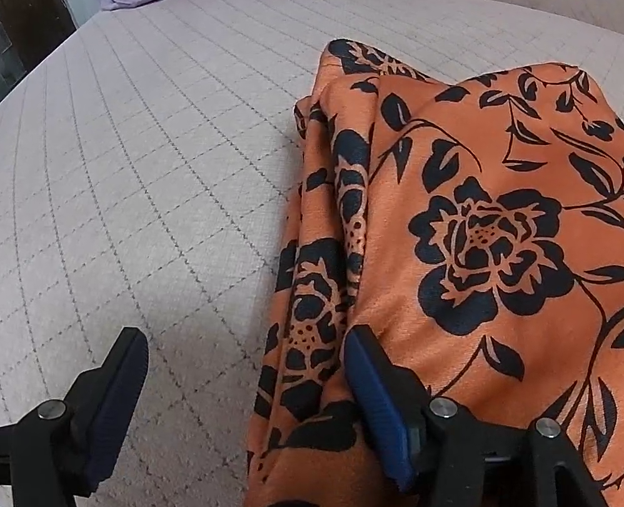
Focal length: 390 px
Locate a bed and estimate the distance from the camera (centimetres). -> <70, 180>, 24.9 centimeters
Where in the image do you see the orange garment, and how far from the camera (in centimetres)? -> <483, 243>, 13.3 centimeters
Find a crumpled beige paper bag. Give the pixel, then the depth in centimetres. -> This image doesn't seem to have a crumpled beige paper bag in it.
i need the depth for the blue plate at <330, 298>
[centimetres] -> No blue plate in view, so I can't say.
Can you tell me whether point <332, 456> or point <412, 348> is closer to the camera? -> Point <332, 456>.
